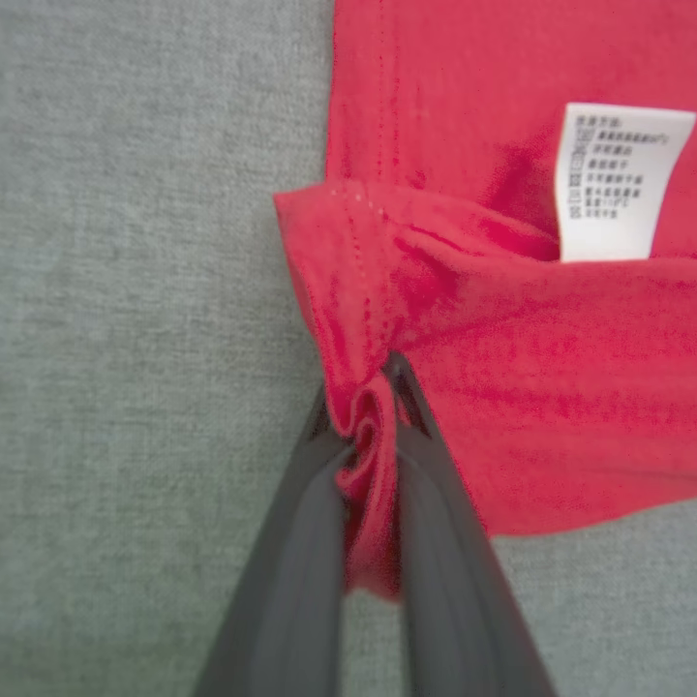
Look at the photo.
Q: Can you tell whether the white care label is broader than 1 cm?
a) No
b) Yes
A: b)
